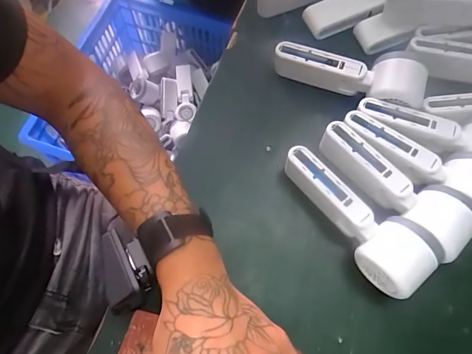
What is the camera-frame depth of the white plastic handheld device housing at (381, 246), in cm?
33.4
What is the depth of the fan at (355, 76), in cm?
38.7
